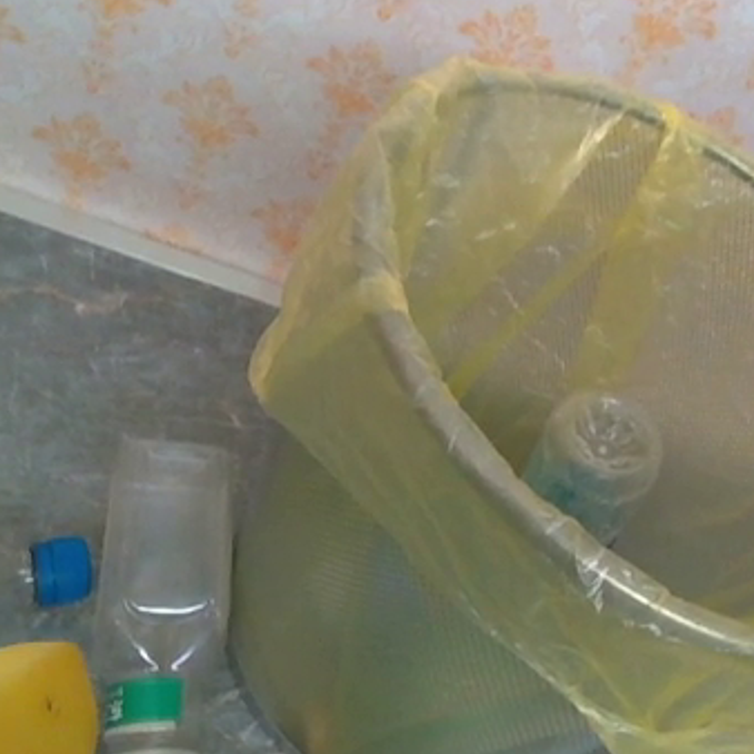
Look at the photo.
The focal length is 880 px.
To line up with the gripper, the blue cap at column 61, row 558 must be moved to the right in this image.
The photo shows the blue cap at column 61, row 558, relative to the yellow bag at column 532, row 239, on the left.
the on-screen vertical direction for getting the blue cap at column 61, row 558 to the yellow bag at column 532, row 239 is up
